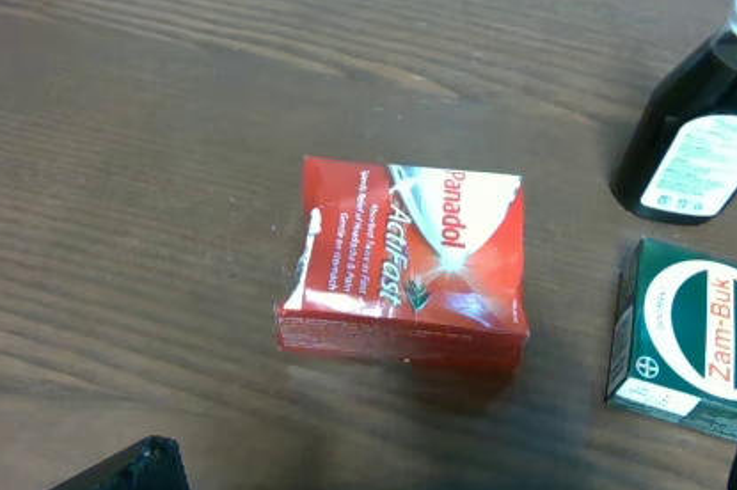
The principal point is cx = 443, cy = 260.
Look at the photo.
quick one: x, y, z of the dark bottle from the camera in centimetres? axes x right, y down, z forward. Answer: (9.9, -5.0, 21.4)
